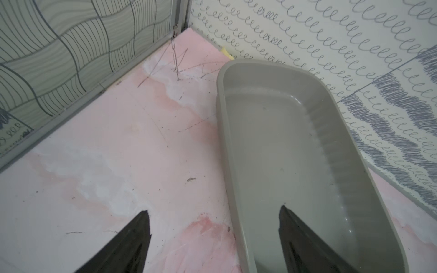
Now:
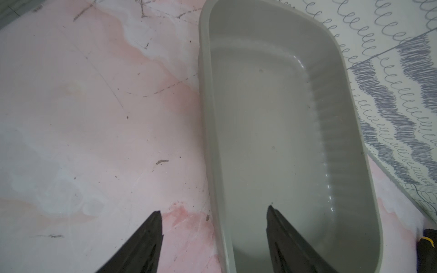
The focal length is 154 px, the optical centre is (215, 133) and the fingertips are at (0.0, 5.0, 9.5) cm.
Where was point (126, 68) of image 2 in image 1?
[167, 113]
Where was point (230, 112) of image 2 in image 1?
[242, 140]
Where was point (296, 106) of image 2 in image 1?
[298, 135]
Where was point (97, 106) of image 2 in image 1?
[148, 139]
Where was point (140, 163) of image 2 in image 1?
[175, 180]
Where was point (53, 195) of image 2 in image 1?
[119, 201]
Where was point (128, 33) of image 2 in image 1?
[168, 91]
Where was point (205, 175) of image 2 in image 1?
[225, 192]
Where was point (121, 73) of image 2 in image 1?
[164, 117]
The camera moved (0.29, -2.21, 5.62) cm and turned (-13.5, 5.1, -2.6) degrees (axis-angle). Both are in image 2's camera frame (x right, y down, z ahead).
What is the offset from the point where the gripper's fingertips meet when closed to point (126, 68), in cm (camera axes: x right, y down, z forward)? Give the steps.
In image 1: (167, 113)
Lens distortion: small
Corrected for the turn = (167, 113) rotated by (13.5, -5.1, 2.6) degrees = (150, 70)
Disparity in x = 150 - 126 = 24 px
Pixels from centre = 150 - 215 = -65 px
Depth = (focal length * move right - pixels from centre * move ahead) / disparity = (154 * 0.29 - (-65) * 5.62) / 24 = (44.66 - (-365.3)) / 24 = 409.96 / 24 = 17.1 cm
Right of the camera ≈ -9.9 cm
Down from the camera ≈ -6.8 cm
Offset = (right, down, depth) - fingertips = (-9.9, -6.8, 17.1) - (0.0, 5.0, 9.5) = (-9.9, -11.8, 7.6) cm
Between the fingers? no
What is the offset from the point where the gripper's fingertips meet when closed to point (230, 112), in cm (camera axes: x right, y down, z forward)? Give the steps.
In image 1: (242, 140)
Lens distortion: small
Corrected for the turn = (242, 140) rotated by (13.5, -5.1, 2.6) degrees = (229, 104)
Disparity in y = 104 - 112 = -8 px, too small to triangulate
Depth ≈ 21.9 cm
Right of the camera ≈ 2.1 cm
Down from the camera ≈ -2.8 cm
Offset = (right, down, depth) - fingertips = (2.1, -2.8, 21.9) - (0.0, 5.0, 9.5) = (2.1, -7.8, 12.4) cm
Between the fingers? no
